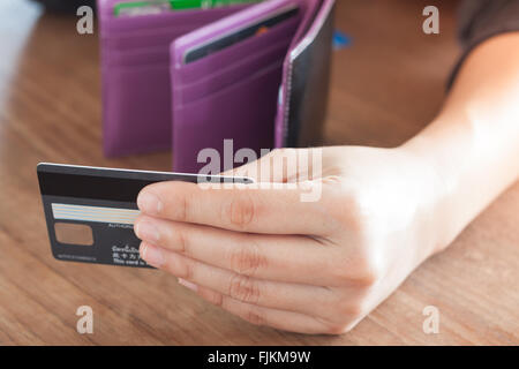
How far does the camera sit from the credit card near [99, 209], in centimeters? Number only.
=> 40.7
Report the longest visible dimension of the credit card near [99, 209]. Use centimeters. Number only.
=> 8.3
